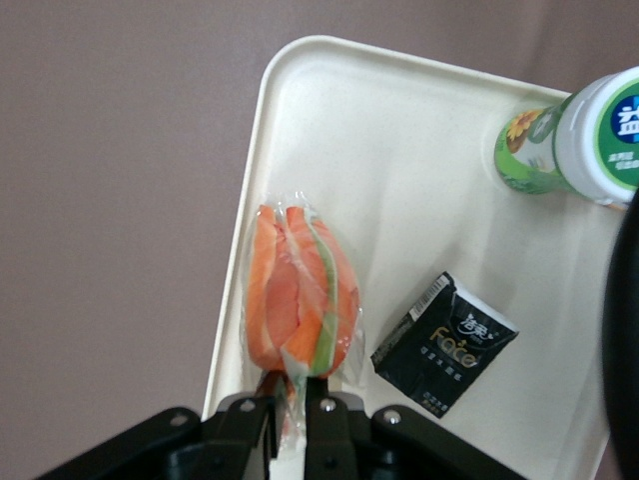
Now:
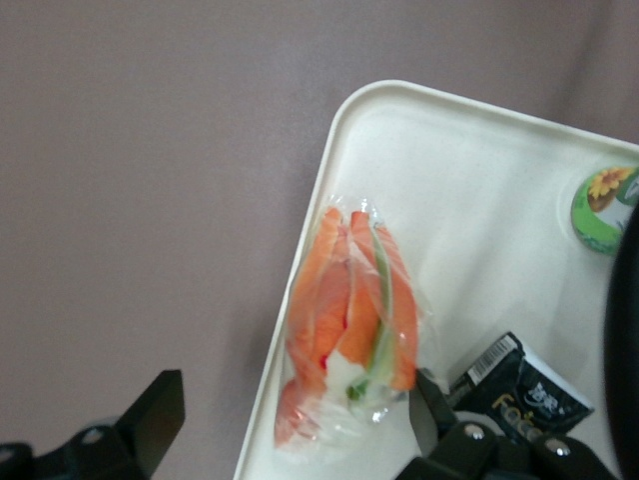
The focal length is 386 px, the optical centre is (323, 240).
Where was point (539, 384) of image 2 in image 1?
[470, 315]
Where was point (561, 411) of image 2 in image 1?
[490, 336]
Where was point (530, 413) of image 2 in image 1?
[464, 341]
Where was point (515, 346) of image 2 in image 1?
[448, 283]
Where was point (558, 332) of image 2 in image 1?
[489, 268]
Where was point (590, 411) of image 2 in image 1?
[515, 334]
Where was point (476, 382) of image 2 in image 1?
[415, 319]
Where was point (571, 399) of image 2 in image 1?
[499, 325]
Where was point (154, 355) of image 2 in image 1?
[110, 326]
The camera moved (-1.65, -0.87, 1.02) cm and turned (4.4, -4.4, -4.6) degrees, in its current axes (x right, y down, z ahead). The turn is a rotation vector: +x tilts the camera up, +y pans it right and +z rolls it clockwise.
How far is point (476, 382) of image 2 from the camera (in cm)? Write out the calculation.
In image 1: (415, 319)
Lens distortion: small
Without the rotation = (415, 319) rotated by (-4.4, 4.4, 4.6) degrees = (441, 361)
Shift in x = 441 - 476 = -35 px
Pixels from centre = 441 - 323 = 118 px
Depth = (focal length · move right - pixels from centre · move ahead) / shift = (386 · (-1.65) - 118 · 1.02) / (-35) = (-636.9 - 120.36) / (-35) = -757.26 / (-35) = 21.6 cm
